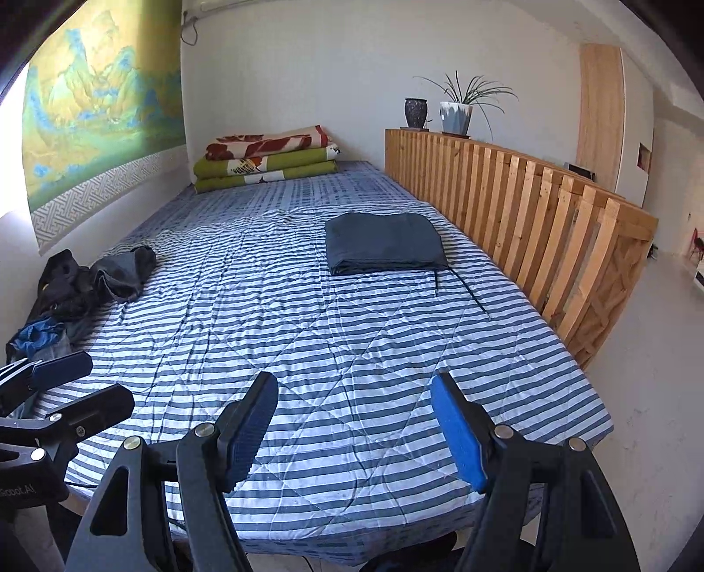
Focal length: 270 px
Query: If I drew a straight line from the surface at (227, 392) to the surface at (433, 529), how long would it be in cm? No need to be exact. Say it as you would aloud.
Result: Twenty-nine centimetres.
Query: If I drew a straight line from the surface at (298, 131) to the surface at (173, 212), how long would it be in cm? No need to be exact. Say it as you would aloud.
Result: Eighty-eight centimetres.
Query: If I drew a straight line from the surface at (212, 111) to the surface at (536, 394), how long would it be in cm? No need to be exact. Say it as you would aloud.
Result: Two hundred three centimetres.
